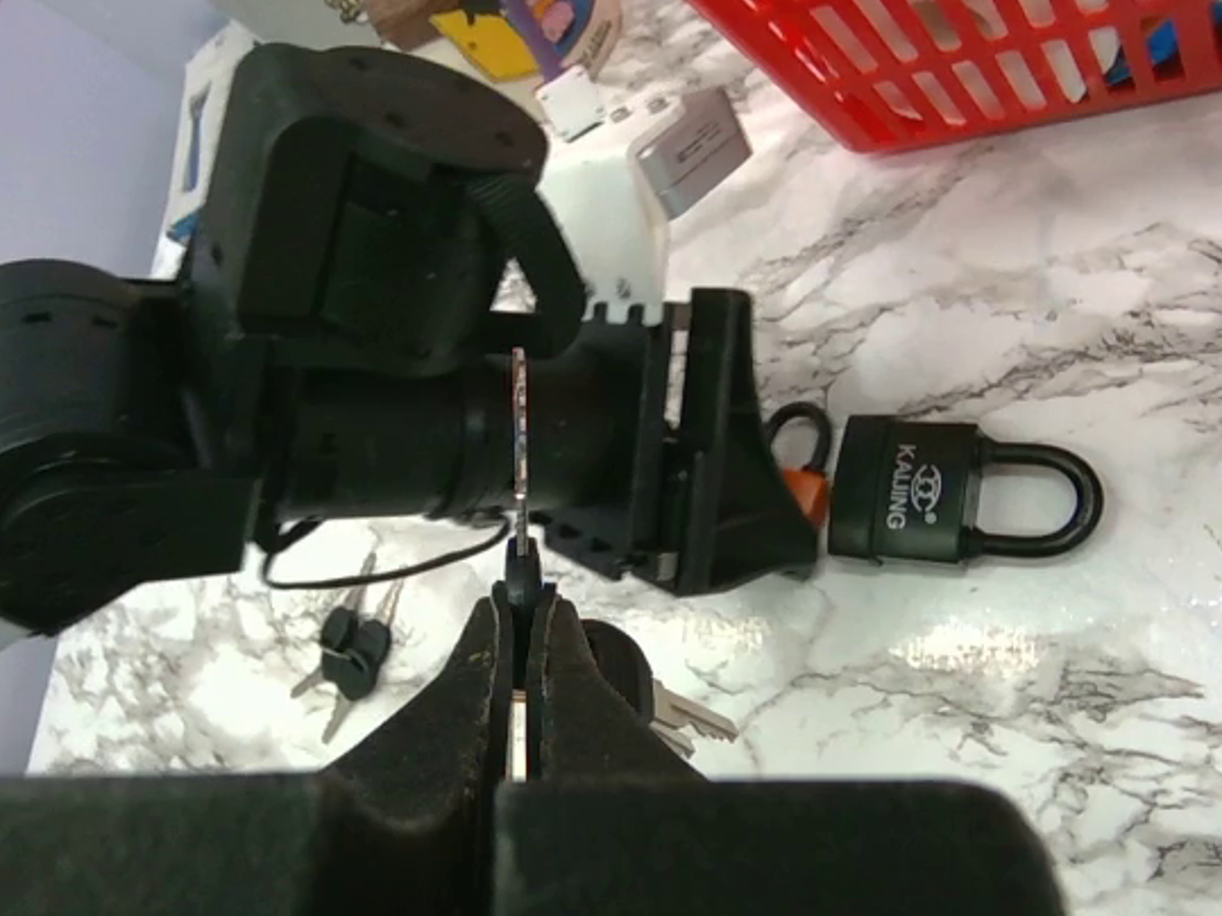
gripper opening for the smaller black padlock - 4.8 cm
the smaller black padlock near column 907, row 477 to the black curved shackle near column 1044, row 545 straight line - 5.0 cm
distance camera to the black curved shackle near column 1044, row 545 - 30.2 cm
